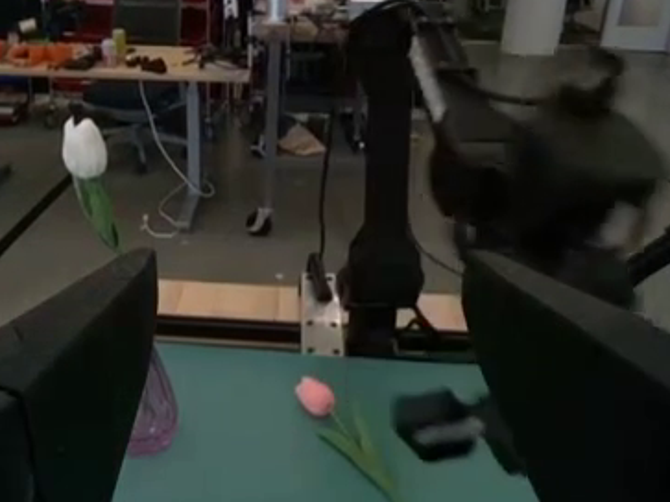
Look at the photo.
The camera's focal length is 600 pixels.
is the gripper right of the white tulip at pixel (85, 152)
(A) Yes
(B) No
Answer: A
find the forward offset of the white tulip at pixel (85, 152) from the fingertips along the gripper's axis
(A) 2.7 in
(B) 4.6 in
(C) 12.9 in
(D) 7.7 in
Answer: C
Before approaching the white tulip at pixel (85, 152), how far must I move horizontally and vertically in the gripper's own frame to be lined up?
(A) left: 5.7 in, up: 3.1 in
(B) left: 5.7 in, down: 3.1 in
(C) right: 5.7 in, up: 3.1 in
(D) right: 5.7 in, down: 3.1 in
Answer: B
